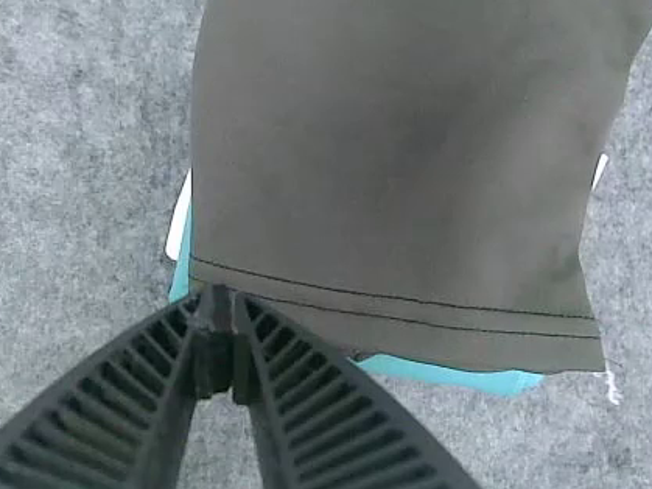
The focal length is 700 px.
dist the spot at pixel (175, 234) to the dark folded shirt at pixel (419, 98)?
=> 0.109 m or so.
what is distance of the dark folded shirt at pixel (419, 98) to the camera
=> That's 0.241 m.
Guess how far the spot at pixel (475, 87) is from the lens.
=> I'd say 0.243 m.
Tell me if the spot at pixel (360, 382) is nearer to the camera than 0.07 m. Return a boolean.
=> false
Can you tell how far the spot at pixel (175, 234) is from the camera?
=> Looks like 0.277 m.
